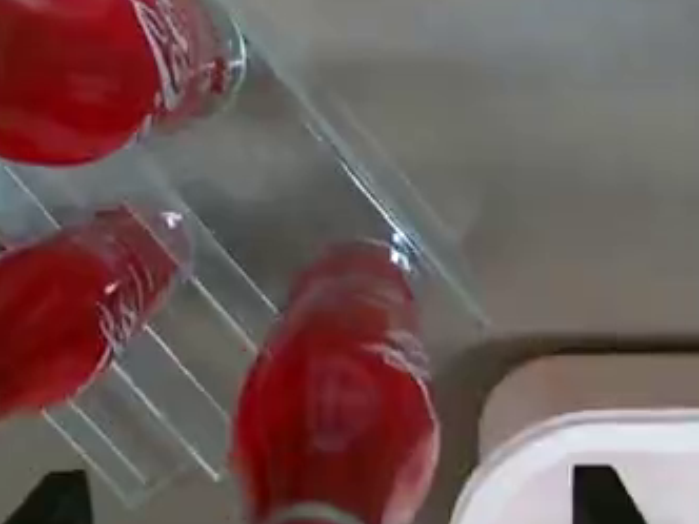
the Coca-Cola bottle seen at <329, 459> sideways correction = left 0.2 cm
